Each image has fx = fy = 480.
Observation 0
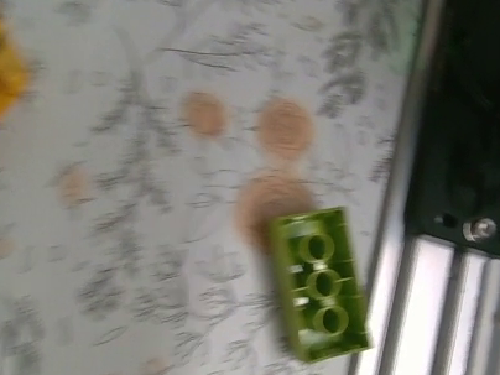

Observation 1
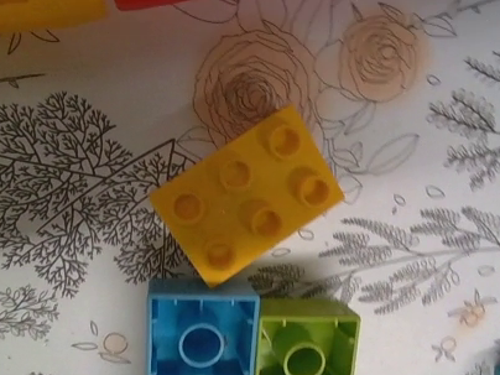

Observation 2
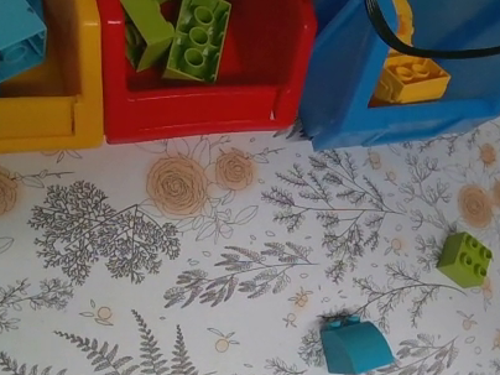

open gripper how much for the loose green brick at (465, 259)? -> Around 3.7 cm across.
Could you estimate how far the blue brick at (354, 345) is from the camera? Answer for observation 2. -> 30.6 cm from the camera.
